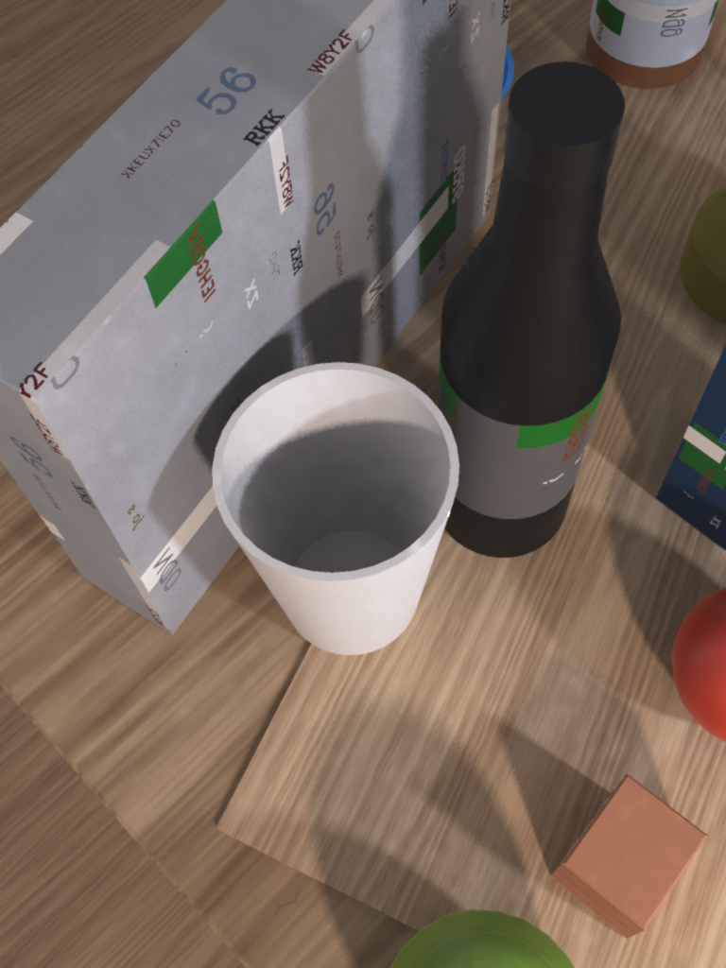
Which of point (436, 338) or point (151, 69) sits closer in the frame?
point (436, 338)

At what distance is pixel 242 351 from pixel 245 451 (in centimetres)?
3.6

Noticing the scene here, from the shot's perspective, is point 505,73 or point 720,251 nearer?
point 720,251

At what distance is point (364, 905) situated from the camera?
415mm

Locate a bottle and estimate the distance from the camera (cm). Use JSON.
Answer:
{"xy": [533, 317], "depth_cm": 33.3}

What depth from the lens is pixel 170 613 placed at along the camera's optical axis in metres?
0.45

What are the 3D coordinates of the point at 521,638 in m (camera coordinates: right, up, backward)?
(0.067, -0.065, -0.458)

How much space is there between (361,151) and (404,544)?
0.16 metres

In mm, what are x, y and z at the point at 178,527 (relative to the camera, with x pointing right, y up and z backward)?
(-71, -17, -417)

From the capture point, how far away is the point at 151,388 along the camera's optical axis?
0.35m

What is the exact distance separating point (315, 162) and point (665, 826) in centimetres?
26.3

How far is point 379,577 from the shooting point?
0.35m

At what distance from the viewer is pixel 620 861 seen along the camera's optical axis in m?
0.38

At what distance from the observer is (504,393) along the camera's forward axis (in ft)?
1.17

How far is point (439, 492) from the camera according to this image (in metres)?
0.39

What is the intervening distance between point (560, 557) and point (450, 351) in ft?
0.48

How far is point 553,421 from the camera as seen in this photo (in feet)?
1.22

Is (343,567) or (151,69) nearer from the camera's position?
(343,567)
